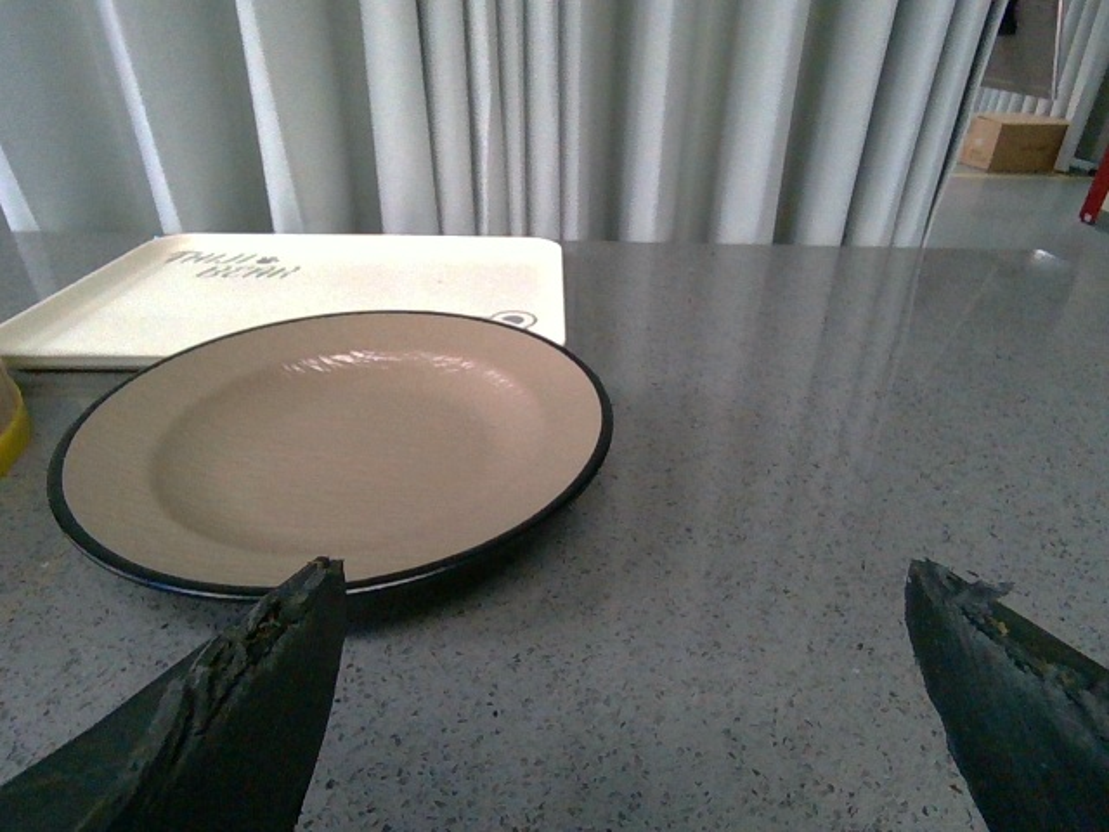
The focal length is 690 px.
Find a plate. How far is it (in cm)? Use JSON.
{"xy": [328, 442], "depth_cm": 33.4}
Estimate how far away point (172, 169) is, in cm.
66.3
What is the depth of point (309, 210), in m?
0.69
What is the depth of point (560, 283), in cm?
55.0
